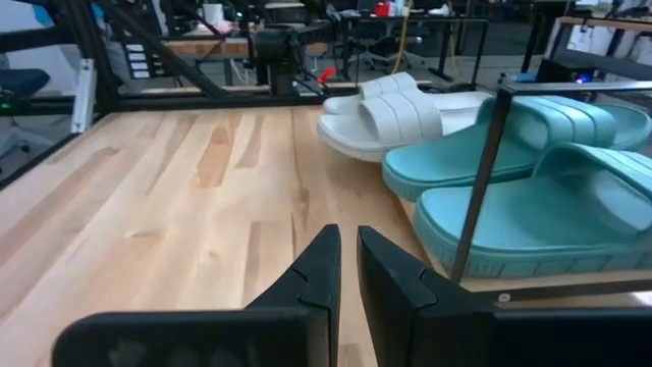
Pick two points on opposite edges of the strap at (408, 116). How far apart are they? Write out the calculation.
Real span ≈ 8.8 cm
Edges: (364, 124), (438, 112)
Span in the image = √((438 − 364)² + (124 − 112)²) = 75 px
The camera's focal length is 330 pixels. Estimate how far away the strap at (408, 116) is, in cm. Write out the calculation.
Distance from the camera = focal length × real span ÷ span in the image = 330 × 8.8 ÷ 75 = 38.7 cm
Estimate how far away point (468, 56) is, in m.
4.816
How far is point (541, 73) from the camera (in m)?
3.235
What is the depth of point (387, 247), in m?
0.087
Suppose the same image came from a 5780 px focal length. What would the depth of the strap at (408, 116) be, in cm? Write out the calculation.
Distance from the camera = focal length × real span ÷ span in the image = 5780 × 8.8 ÷ 75 = 678.2 cm
